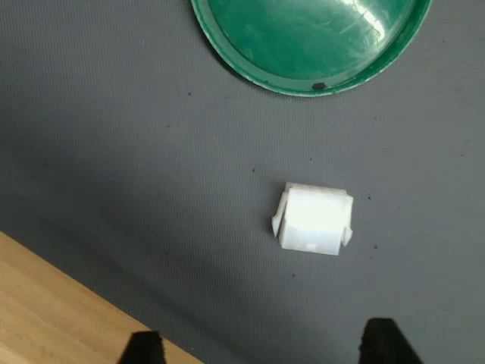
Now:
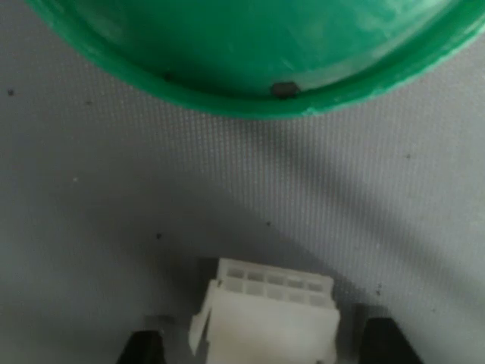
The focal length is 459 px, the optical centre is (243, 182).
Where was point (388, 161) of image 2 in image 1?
[367, 121]
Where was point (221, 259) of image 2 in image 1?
[286, 182]
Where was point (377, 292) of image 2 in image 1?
[368, 197]
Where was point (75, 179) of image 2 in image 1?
[213, 139]
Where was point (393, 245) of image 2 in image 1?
[374, 168]
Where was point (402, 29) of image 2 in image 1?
[368, 57]
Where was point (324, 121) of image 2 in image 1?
[336, 102]
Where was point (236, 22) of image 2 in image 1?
[298, 55]
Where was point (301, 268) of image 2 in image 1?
[328, 185]
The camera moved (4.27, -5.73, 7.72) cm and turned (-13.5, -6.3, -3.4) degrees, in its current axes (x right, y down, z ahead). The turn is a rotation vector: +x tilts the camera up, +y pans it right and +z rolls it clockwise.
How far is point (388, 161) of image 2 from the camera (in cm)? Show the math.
In image 1: (367, 121)
Lens distortion: small
Corrected for the turn = (367, 121) rotated by (13.5, 6.3, 3.4) degrees = (440, 10)
Disparity in y = 10 − 161 = -151 px
Pixels from centre = 10 − 182 = -172 px
Depth = (focal length × move down − pixels from centre × move ahead) ÷ disparity = (459 × (-5.73) − (-172) × 7.72) ÷ (-151) = (-2630.07 − (-1327.84)) ÷ (-151) = -1302.23 ÷ (-151) = 8.6 cm
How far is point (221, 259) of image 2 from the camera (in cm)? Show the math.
In image 1: (286, 182)
Lens distortion: small
Corrected for the turn = (286, 182) rotated by (13.5, 6.3, 3.4) degrees = (343, 75)
Disparity in y = 75 − 259 = -184 px
Pixels from centre = 75 − 182 = -107 px
Depth = (focal length × move down − pixels from centre × move ahead) ÷ disparity = (459 × (-5.73) − (-107) × 7.72) ÷ (-184) = (-2630.07 − (-826.04)) ÷ (-184) = -1804.03 ÷ (-184) = 9.8 cm
